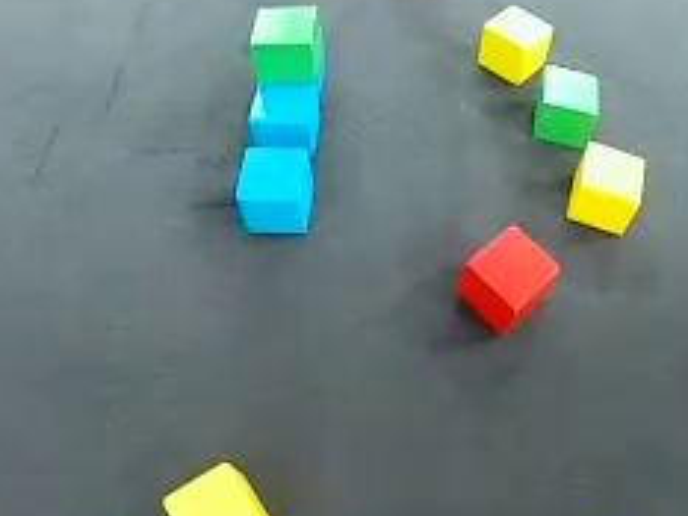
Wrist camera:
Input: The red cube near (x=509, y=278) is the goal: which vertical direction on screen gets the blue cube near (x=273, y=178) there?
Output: down
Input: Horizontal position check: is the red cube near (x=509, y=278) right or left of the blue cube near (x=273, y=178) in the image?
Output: right
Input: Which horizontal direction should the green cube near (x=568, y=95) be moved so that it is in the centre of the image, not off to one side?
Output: left
